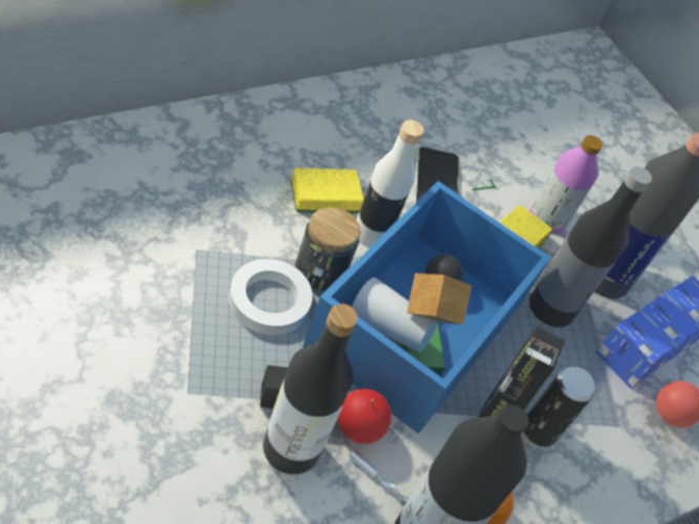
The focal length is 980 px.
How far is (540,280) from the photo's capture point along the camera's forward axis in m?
1.48

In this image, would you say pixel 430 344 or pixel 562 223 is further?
pixel 562 223

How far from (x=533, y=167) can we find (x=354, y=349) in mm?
586

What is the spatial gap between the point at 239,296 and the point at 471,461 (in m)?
0.47

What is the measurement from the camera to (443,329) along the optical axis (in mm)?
1437

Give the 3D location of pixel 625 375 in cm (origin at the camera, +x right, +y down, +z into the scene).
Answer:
(40.6, 16.8, 144.9)

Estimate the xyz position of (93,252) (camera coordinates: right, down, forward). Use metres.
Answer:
(-0.364, -0.014, 1.381)

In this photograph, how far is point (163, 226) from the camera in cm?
143.9

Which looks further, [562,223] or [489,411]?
[562,223]

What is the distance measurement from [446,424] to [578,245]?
12.18 inches

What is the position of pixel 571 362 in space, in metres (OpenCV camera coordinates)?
(0.329, 0.149, 1.458)

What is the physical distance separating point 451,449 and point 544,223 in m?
0.63

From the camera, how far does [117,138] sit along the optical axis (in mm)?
1525

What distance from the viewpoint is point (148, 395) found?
126.2cm

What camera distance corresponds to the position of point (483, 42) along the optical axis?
1877 mm

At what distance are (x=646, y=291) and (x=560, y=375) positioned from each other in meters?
0.39

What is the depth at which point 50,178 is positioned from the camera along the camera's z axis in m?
1.45

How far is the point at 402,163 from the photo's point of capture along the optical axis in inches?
54.36

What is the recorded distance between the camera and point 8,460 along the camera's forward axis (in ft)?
3.82

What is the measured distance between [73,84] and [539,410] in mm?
832
